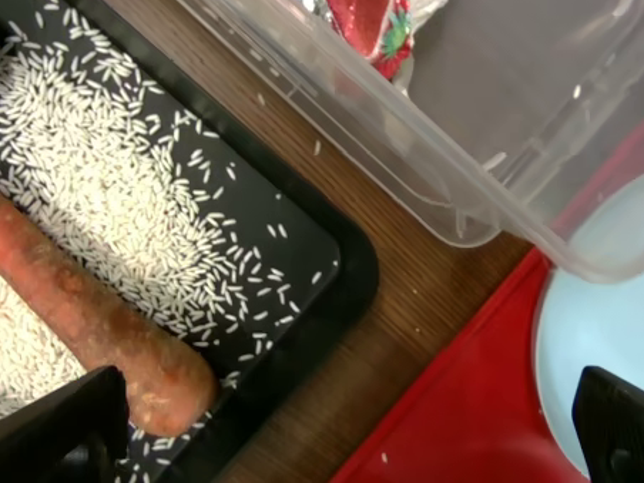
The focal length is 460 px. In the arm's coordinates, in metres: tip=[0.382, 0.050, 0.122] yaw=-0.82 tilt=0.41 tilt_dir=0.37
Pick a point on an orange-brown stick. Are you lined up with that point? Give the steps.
Orange-brown stick: pixel (69, 305)
Going straight down, the gripper lands at: (308, 277)
Error right in the picture ≈ -0.097 m
Error up in the picture ≈ -0.005 m
Picture right, in the arm's axes = (cos(yaw), sin(yaw)) = (cos(-0.82), sin(-0.82)) = (0.682, -0.731)
Picture up, in the arm's axes = (-sin(yaw), cos(yaw)) = (0.731, 0.682)
Move = error right × picture right + error up × picture up = -0.097 × (0.682, -0.731) + (-0.005) × (0.731, 0.682) = (-0.070, 0.067) m
Goal = tip + move = (0.382, 0.050) + (-0.070, 0.067) = (0.312, 0.117) m
Length of the move = √((-0.070)² + 0.067²) = 0.097 m
Lined up (within 0.02 m)? 0.097 ≥ 0.02, so no
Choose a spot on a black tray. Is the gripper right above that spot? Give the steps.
Black tray: pixel (346, 277)
Going straight down, the gripper lands at: (308, 277)
Error right in the picture ≈ 0.018 m
Error up in the picture ≈ 0.000 m
Picture right, in the arm's axes = (cos(yaw), sin(yaw)) = (cos(-0.82), sin(-0.82)) = (0.682, -0.731)
Picture up, in the arm's axes = (-sin(yaw), cos(yaw)) = (0.731, 0.682)
Move = error right × picture right + error up × picture up = 0.018 × (0.682, -0.731) + 0.000 × (0.731, 0.682) = (0.012, -0.013) m
Goal = tip + move = (0.382, 0.050) + (0.012, -0.013) = (0.394, 0.037) m
Length of the move = √(0.012² + (-0.013)²) = 0.018 m
Lined up (within 0.02 m)? 0.018 < 0.02, so yes
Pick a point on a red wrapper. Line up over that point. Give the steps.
Red wrapper: pixel (375, 6)
Going straight down, the gripper lands at: (308, 277)
Error right in the picture ≈ 0.023 m
Error up in the picture ≈ 0.113 m
Picture right, in the arm's axes = (cos(yaw), sin(yaw)) = (cos(-0.82), sin(-0.82)) = (0.682, -0.731)
Picture up, in the arm's axes = (-sin(yaw), cos(yaw)) = (0.731, 0.682)
Move = error right × picture right + error up × picture up = 0.023 × (0.682, -0.731) + 0.113 × (0.731, 0.682) = (0.098, 0.060) m
Goal = tip + move = (0.382, 0.050) + (0.098, 0.060) = (0.480, 0.110) m
Length of the move = √(0.098² + 0.060²) = 0.115 m
Lined up to begin with (within 0.02 m)? 0.115 ≥ 0.02, so no
